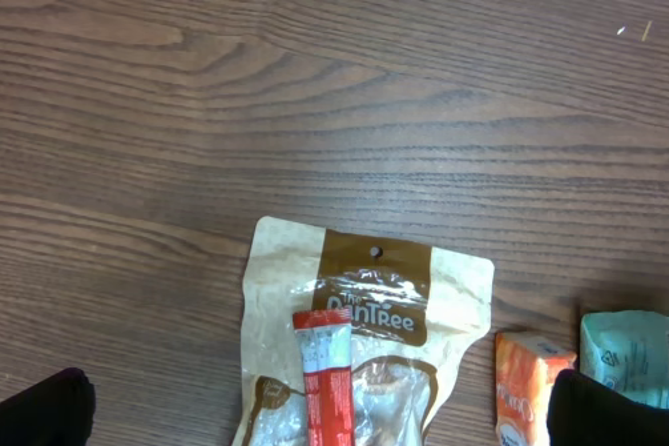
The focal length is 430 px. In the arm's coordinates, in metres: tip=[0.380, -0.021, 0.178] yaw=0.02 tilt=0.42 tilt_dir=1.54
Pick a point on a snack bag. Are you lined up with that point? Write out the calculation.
Snack bag: at (534, 360)
Spot straight below the gripper: (307, 287)
Gap right in the image ~ 0.125 m
Gap up in the image ~ -0.036 m
Image right, in the arm's axes = (cos(yaw), sin(yaw)) = (cos(0.02), sin(0.02)) = (1.000, 0.020)
Image up, in the arm's axes = (-sin(yaw), cos(yaw)) = (-0.020, 1.000)
Move = gap right * image right + gap up * image up = 0.125 * (1.000, 0.020) + (-0.036) * (-0.020, 1.000) = (0.126, -0.033) m
Goal = tip + move = (0.380, -0.021) + (0.126, -0.033) = (0.506, -0.054) m
Distance to move = sqrt(0.126**2 + (-0.033)**2) = 0.130 m
Lined up (within 0.02 m)? 0.130 >= 0.02, so no
